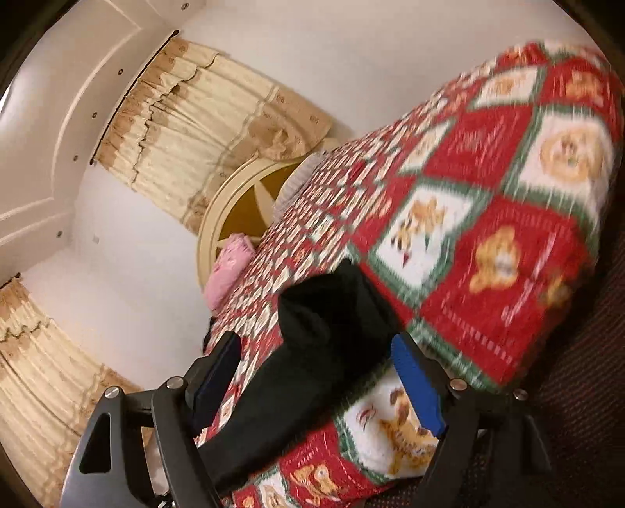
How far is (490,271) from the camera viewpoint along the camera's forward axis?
9.0 cm

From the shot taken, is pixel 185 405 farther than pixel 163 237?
No

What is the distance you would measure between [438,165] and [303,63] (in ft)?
6.671

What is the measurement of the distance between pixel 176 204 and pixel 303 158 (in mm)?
1141

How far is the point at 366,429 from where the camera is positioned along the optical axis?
10.7 centimetres

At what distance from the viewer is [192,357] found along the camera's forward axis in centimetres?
209.7

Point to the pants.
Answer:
(324, 332)

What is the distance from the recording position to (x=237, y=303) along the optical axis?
114.7 cm

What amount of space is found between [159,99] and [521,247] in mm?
2455

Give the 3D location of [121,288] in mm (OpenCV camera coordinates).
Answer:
(-2098, 215, 1987)

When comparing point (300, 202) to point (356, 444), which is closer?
point (356, 444)

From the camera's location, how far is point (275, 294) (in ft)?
2.031

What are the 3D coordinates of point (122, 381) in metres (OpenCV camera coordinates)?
(-1.487, 0.869, 1.253)

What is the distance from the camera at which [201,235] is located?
6.186 ft

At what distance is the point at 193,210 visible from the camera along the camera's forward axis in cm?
181.7

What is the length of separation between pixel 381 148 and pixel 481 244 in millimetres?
549

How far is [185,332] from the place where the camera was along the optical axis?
7.310ft
